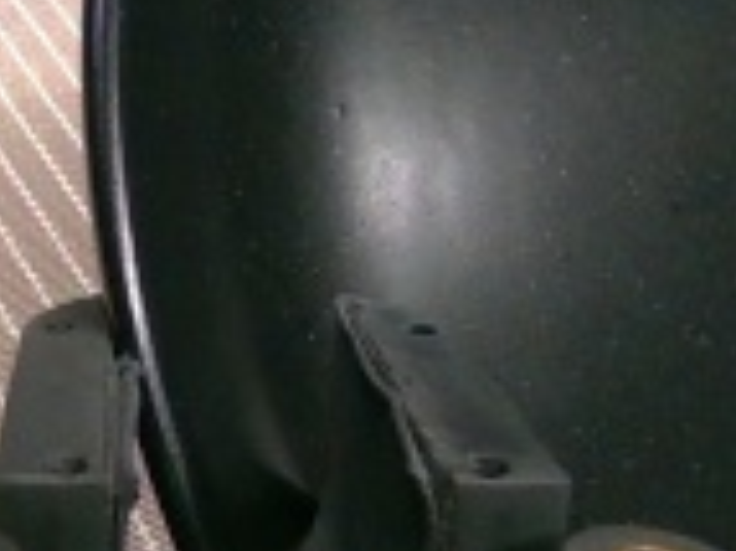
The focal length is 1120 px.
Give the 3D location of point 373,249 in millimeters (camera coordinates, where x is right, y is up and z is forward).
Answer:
(0, 3, 138)

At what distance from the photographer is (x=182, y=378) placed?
3.90 inches

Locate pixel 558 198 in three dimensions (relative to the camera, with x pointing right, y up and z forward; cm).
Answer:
(2.6, 1.1, 16.7)

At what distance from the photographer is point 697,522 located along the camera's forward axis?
0.529ft

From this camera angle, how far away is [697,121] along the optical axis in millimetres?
183

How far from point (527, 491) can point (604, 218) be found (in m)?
0.098

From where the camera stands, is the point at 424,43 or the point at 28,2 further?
the point at 28,2

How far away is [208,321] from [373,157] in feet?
0.141

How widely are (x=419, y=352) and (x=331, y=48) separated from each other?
55mm

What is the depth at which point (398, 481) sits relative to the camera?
0.283ft

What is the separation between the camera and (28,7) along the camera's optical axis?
0.332 metres

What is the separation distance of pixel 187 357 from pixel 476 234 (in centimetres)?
6.1

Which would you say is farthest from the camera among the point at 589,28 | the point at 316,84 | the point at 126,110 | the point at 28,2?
the point at 28,2

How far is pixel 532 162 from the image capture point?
0.165 m

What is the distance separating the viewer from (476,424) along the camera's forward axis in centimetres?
8.7

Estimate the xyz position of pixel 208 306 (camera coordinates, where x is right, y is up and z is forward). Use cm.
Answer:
(-1.6, -0.3, 10.9)

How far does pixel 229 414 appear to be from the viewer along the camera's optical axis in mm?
104

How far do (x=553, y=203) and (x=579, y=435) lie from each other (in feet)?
0.109

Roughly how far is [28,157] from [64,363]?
0.213m

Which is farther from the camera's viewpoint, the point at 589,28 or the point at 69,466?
the point at 589,28

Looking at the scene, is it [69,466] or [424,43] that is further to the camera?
[424,43]

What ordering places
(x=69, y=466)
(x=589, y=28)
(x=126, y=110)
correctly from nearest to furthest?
(x=69, y=466), (x=126, y=110), (x=589, y=28)

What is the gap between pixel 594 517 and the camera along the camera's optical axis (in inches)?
5.90
